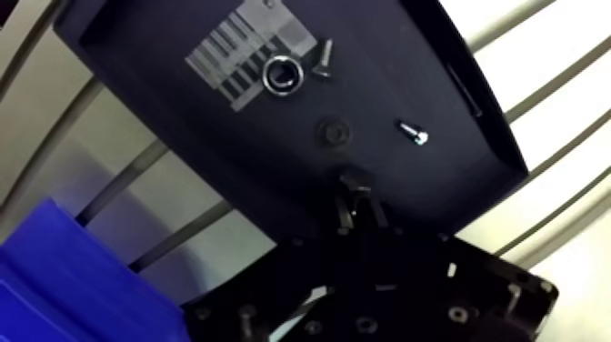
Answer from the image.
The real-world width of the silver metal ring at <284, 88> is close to 1.8 cm.
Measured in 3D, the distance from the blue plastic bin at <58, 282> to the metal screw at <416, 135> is 21.4 cm.
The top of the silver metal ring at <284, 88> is 1.8 cm above the table.
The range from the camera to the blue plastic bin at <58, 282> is 16.3 cm.
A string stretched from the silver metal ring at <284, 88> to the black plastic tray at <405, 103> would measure 6.0 cm.
